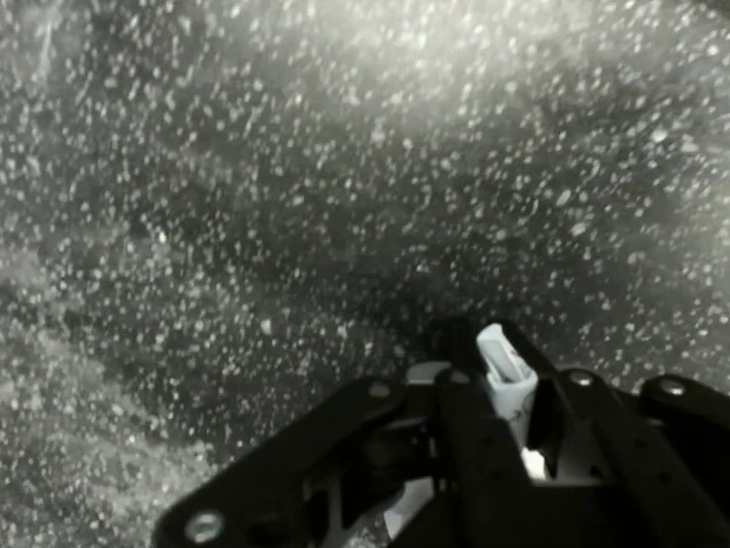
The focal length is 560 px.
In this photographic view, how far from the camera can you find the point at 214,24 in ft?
0.525

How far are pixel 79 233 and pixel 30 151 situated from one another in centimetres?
2.9

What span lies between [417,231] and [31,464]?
0.168m

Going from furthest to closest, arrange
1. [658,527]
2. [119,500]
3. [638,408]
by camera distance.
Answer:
[119,500] → [638,408] → [658,527]

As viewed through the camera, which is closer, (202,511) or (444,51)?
(202,511)

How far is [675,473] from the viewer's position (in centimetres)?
8.3

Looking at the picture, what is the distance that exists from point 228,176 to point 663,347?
14.0 cm

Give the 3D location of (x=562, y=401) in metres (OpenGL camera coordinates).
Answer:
(0.040, -0.026, -0.113)

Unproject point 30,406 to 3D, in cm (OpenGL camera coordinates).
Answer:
(-12.0, -4.8, -20.4)

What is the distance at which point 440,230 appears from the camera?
16.5 cm

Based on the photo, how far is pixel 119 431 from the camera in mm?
201

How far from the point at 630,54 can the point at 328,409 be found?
120 mm

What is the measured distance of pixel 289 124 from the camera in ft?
0.537

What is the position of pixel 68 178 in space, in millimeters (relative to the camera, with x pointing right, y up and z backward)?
(-93, 30, -179)

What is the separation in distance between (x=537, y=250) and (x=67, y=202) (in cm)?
14.8

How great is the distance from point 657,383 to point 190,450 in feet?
0.500

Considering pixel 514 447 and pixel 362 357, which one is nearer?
pixel 514 447

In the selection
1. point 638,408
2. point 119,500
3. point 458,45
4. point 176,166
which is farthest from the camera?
point 119,500

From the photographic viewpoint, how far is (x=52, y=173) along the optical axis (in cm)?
18.0

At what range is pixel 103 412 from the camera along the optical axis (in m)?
0.200

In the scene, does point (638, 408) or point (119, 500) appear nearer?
point (638, 408)

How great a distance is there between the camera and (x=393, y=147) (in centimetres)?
16.1

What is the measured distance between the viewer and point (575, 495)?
0.275 ft
